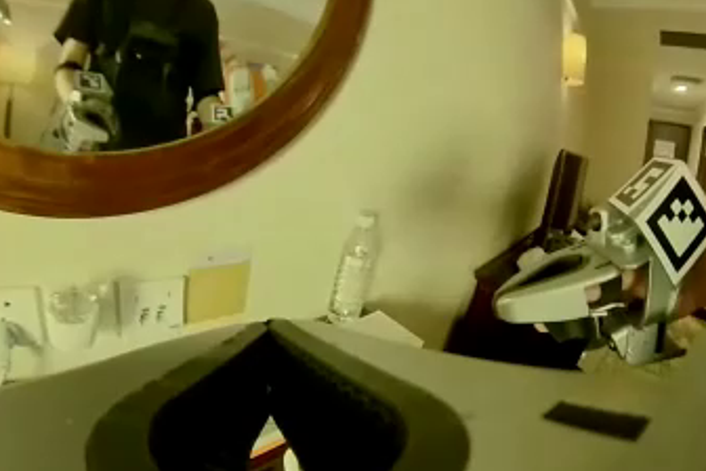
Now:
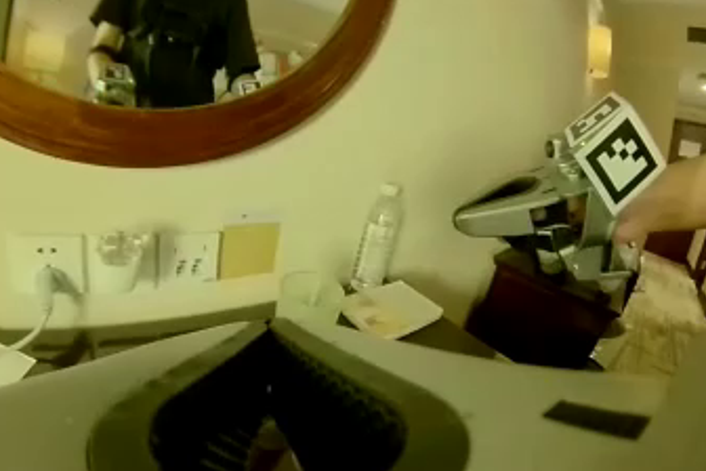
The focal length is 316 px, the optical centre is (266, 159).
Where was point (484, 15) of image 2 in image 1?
[461, 31]
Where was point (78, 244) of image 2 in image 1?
[33, 297]
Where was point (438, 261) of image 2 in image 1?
[417, 285]
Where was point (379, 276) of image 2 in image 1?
[356, 307]
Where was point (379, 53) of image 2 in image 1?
[353, 77]
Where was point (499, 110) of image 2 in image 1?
[476, 126]
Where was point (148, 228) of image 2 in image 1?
[106, 277]
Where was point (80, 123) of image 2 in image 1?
[25, 173]
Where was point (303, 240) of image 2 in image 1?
[276, 277]
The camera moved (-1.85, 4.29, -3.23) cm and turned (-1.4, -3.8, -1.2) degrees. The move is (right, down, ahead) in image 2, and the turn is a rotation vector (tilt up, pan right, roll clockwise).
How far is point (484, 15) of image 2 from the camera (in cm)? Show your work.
In image 1: (461, 31)
Lens distortion: too large to triangulate
Estimated depth ~ 69.4 cm
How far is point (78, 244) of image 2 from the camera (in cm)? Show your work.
In image 1: (33, 297)
Lens distortion: too large to triangulate
Estimated depth ~ 36.6 cm
